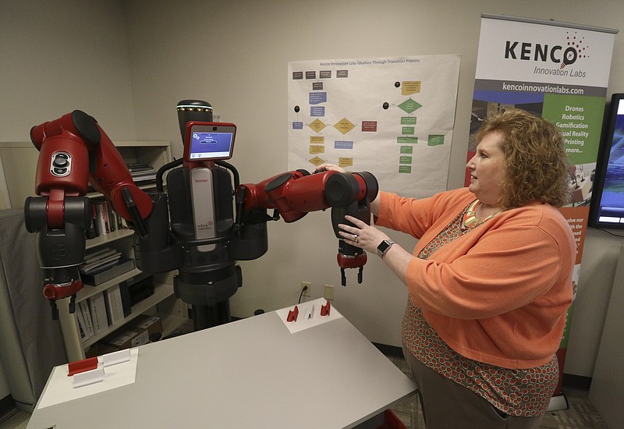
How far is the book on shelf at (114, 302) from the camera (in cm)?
205.1
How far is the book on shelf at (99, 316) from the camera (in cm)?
195.3
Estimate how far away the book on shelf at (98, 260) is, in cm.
197.9
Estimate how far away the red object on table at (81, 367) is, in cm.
108.0
